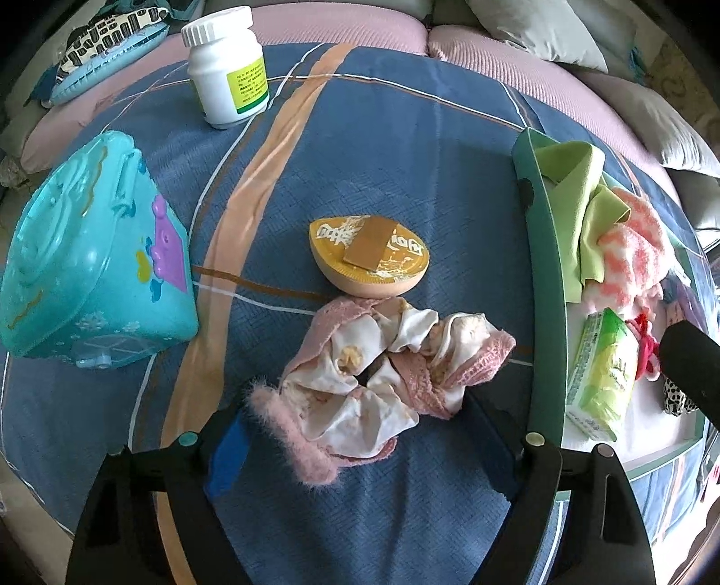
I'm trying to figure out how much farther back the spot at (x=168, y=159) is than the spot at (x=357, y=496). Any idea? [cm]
5.0
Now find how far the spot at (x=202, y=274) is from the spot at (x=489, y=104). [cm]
28.7
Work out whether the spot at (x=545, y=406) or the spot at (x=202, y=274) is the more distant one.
spot at (x=202, y=274)
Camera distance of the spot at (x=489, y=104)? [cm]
19.4
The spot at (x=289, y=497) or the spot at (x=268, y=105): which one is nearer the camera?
spot at (x=289, y=497)
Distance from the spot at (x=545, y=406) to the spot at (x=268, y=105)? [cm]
27.0
